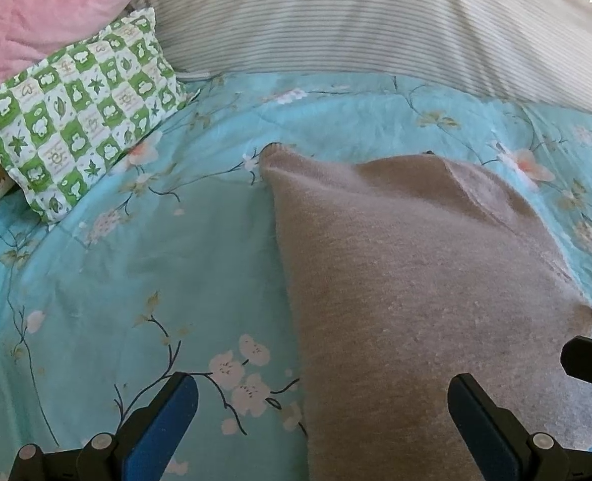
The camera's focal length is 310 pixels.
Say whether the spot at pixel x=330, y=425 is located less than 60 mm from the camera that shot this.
No
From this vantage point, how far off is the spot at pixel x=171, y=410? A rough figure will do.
81 mm
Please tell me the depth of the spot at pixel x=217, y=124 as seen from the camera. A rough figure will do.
408 mm
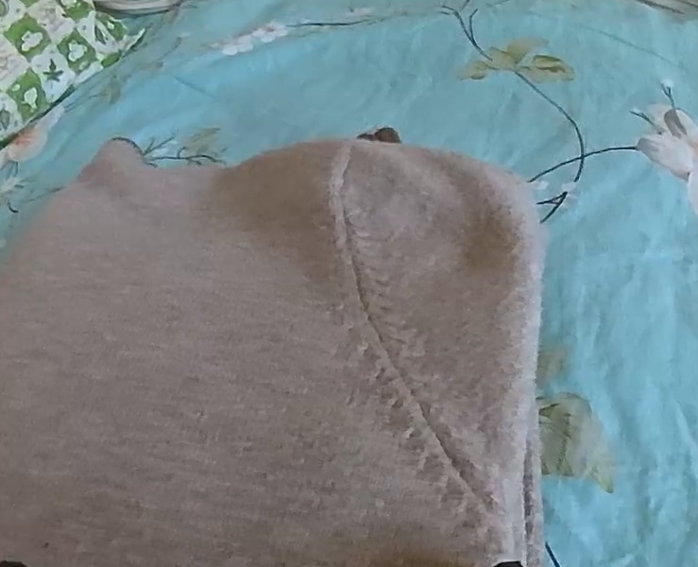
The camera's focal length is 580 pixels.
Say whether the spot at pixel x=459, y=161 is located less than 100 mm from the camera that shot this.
No
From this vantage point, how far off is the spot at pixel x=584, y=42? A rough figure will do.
377 mm
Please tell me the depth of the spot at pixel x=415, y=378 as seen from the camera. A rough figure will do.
155 mm
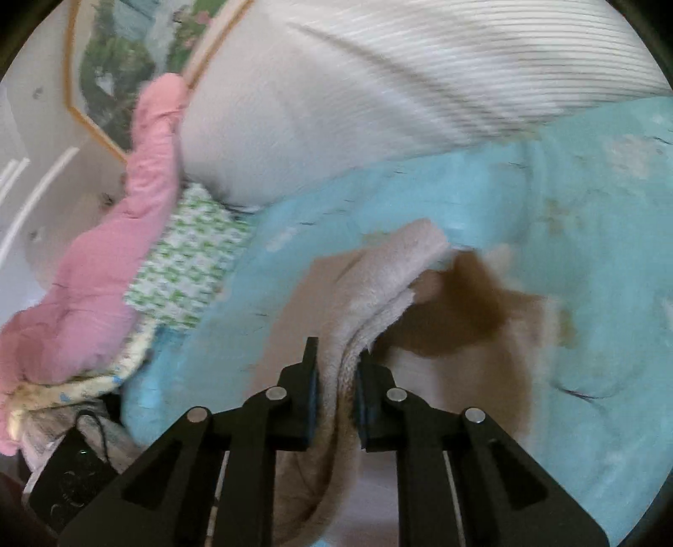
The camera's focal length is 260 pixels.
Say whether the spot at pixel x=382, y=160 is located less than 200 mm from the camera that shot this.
No
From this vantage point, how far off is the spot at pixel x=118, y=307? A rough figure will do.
478 mm
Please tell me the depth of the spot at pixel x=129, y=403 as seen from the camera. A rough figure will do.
523 mm
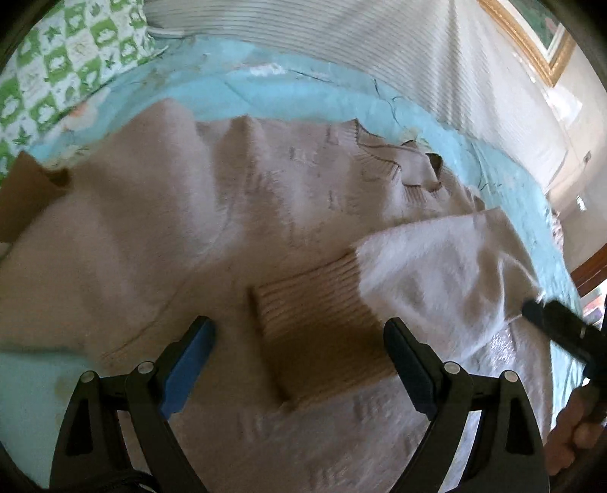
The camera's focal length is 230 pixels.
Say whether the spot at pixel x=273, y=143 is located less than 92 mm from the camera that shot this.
No
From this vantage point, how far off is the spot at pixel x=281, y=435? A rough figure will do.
92 mm
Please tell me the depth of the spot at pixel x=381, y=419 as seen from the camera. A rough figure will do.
108 mm
